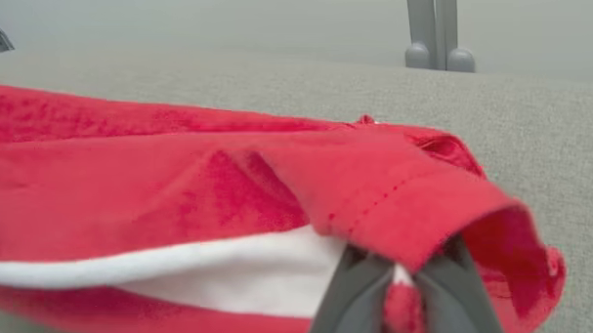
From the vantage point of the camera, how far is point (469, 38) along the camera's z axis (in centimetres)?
65.3

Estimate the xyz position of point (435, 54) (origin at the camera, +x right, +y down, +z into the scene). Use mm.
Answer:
(210, -170, 703)

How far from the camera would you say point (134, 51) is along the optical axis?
56.1 cm

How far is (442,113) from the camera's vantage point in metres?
0.34

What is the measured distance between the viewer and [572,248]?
227 millimetres

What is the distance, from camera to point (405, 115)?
34.9cm

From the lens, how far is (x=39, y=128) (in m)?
0.24

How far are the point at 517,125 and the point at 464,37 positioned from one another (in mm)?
383

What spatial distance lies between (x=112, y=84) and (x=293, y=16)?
1.252ft

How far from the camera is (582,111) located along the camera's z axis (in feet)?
1.03

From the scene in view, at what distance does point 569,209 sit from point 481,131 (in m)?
0.09

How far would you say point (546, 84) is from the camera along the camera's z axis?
0.36 metres

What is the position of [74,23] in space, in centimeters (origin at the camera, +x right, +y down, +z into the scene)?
(-44.5, -29.2, 107.1)

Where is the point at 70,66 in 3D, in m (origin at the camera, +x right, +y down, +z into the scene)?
(-0.234, -0.106, 0.556)

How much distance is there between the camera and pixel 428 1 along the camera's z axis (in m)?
0.66

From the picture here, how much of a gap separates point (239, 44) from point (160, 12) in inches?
6.47
